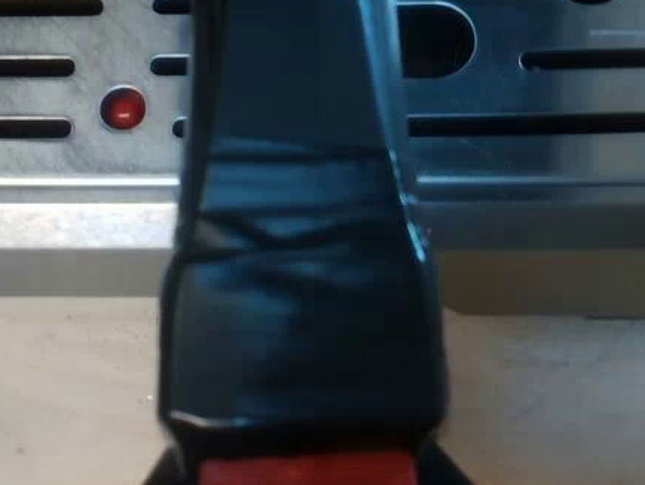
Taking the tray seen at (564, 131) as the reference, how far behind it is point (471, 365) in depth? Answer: about 1.7 inches
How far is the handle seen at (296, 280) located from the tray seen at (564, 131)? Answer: about 5.6 inches
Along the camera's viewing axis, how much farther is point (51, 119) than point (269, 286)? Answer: about 5.1 inches
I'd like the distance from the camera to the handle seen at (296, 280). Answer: about 3.4 inches
